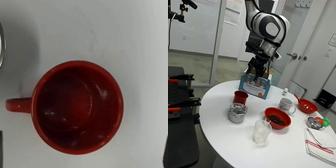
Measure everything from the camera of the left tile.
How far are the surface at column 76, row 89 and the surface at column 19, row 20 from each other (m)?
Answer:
About 0.11 m apart.
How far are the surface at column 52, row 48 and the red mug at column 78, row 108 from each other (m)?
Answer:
About 0.08 m apart.
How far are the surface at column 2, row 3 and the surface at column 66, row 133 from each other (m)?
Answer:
About 0.17 m apart.
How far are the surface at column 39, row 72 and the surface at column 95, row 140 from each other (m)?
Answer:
About 0.11 m apart.
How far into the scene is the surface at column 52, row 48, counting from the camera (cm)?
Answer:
The depth is 37 cm.
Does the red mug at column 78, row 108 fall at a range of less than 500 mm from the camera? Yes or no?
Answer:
Yes.
